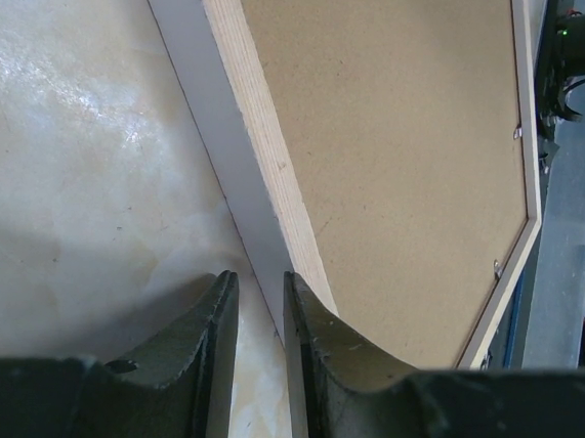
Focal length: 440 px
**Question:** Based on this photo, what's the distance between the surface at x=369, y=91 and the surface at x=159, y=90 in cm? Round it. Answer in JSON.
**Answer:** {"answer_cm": 11}

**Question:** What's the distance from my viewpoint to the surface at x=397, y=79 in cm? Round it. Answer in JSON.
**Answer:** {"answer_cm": 23}

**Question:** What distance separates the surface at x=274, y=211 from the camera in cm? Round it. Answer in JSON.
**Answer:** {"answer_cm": 14}

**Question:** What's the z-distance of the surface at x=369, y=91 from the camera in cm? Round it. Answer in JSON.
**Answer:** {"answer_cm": 21}

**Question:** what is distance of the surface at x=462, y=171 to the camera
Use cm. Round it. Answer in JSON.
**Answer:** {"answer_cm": 30}

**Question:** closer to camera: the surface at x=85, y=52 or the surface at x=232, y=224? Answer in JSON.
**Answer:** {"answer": "surface at x=85, y=52"}

